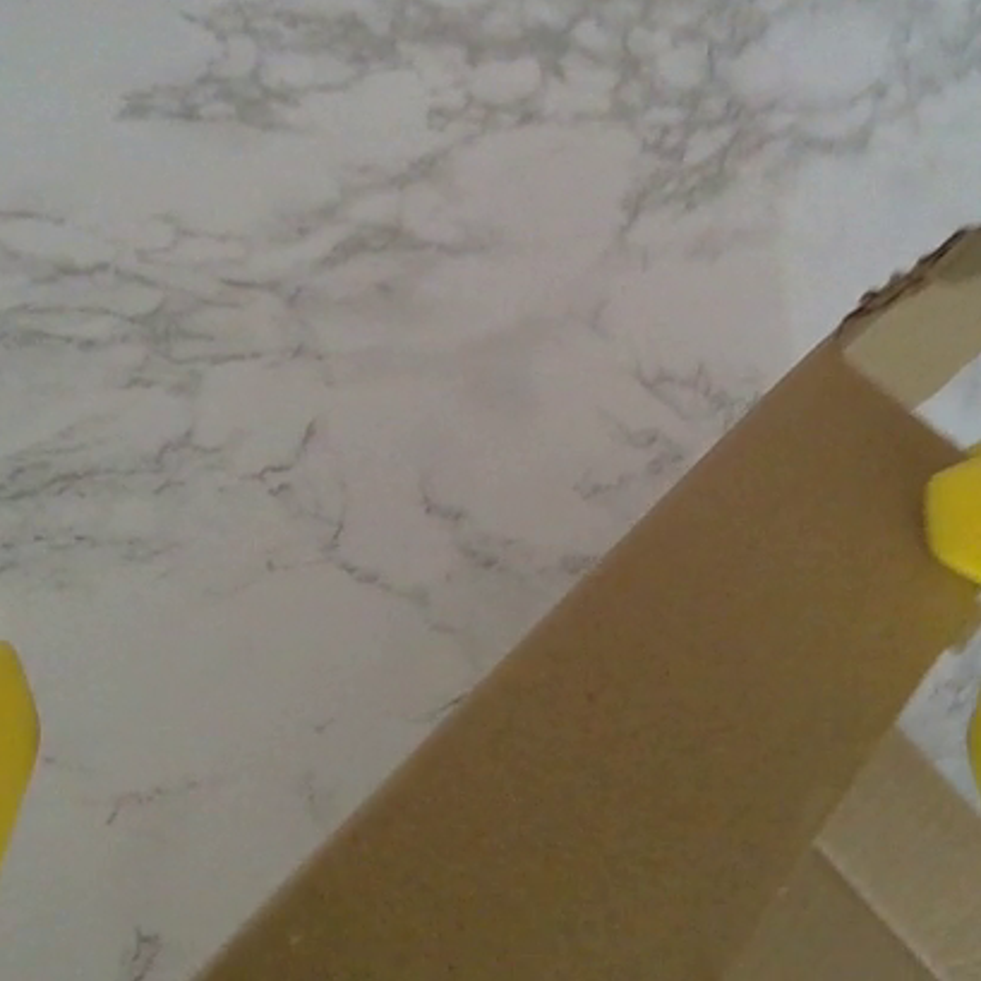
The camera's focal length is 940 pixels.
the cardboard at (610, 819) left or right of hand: Right
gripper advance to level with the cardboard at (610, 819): 0.025 m
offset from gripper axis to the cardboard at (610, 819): 0.016 m right / 0.052 m down
